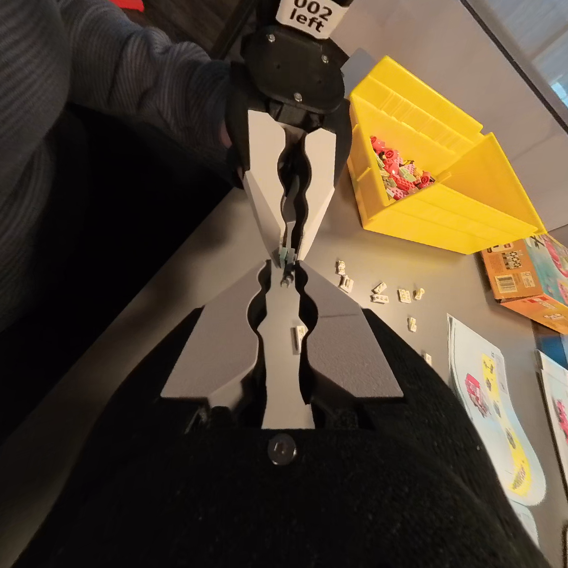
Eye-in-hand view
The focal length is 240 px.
A string stretched from the cardboard box @ 528,276 to the spot at pixel 539,97 would measure 285.1 cm.
A string stretched from the spot at pixel 146,145 to the spot at pixel 424,4 would measure 282.3 cm.
A string stretched from the spot at pixel 270,12 to the spot at pixel 139,66 would measure 13.1 cm.
A string stretched from the spot at pixel 403,346 to the spot at pixel 216,371 would measure 6.1 cm.
Weighing the cardboard box @ 528,276 against the spot at pixel 424,4 for camera distance, the nearer is the cardboard box @ 528,276.
